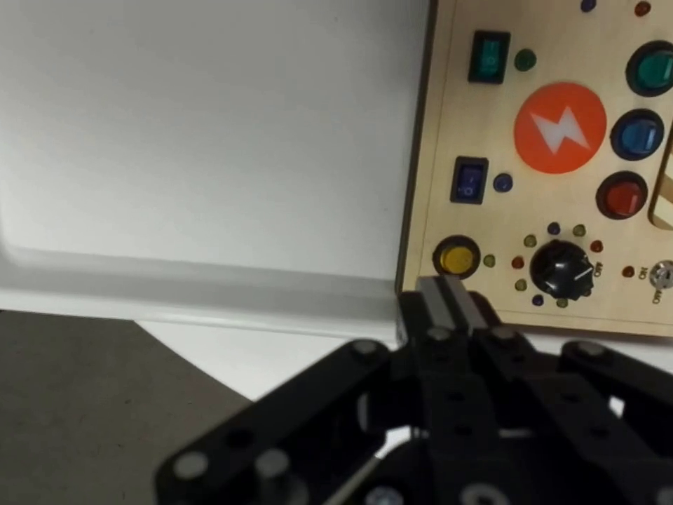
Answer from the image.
### Camera distance of the round yellow button? Tell me briefly.
About 10.0 inches from the camera.

### Farther one, the point at (30,250) or the black dial? Tell me briefly.
I think the point at (30,250).

